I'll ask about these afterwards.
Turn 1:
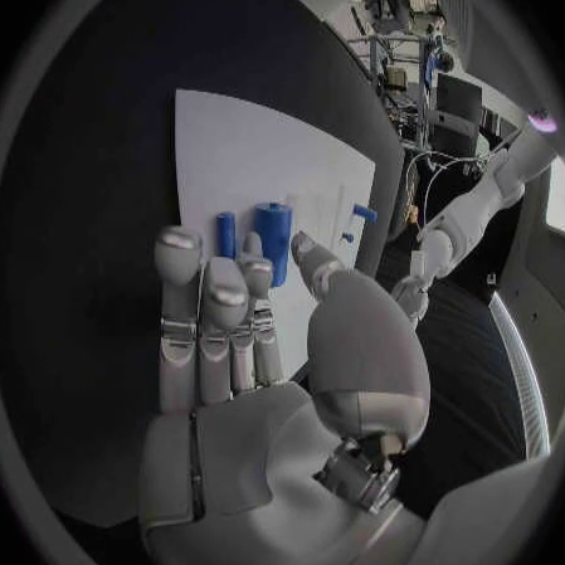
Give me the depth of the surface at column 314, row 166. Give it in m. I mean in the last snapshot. Looks like 0.183 metres.
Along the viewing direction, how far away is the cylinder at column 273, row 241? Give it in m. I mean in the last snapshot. 0.143 metres from the camera.
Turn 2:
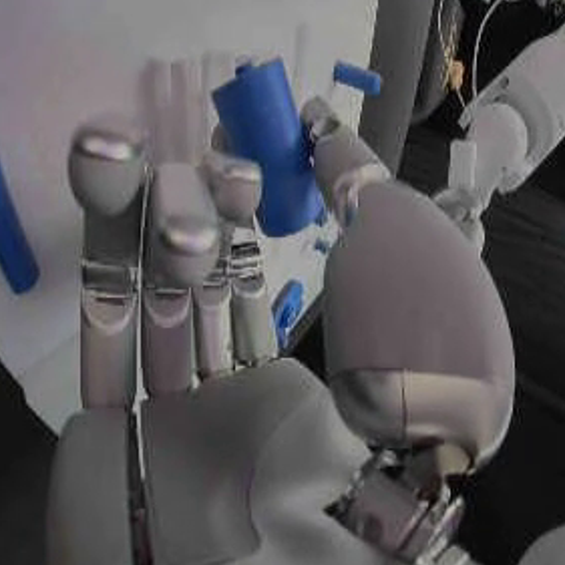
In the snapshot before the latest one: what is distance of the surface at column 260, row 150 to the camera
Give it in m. About 0.128 metres from the camera.
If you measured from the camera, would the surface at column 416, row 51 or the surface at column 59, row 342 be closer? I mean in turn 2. the surface at column 59, row 342
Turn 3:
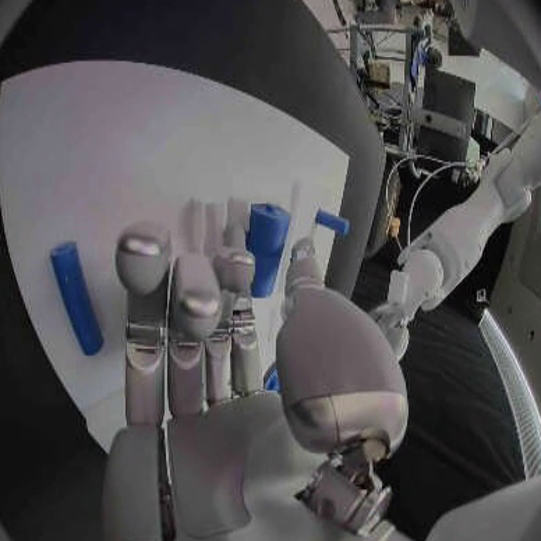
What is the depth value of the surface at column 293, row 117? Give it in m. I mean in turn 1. Maybe 0.138 metres.
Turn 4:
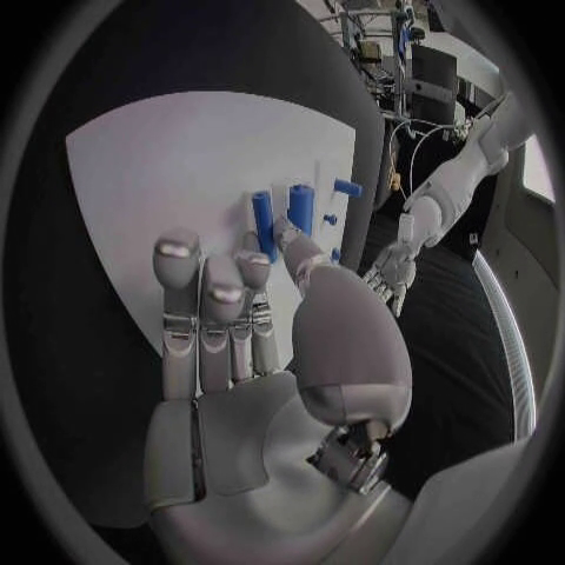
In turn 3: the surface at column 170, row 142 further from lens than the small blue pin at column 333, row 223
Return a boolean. False
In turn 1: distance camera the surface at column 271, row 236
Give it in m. Around 0.141 metres.
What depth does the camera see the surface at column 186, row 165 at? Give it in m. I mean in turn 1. Estimated at 0.094 metres.
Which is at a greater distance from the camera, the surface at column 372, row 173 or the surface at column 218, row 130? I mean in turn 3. The surface at column 372, row 173 is deeper.
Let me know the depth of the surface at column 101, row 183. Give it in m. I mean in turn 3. 0.070 metres or so.
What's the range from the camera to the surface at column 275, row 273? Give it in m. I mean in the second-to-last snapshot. Approximately 0.168 metres.
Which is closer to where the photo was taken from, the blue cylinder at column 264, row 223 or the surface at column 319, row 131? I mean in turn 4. It looks like the blue cylinder at column 264, row 223 is nearer.
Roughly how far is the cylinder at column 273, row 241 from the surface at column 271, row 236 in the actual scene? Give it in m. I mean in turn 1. Estimated: 0.005 metres.
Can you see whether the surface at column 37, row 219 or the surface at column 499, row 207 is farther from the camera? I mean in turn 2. The farther one is the surface at column 499, row 207.
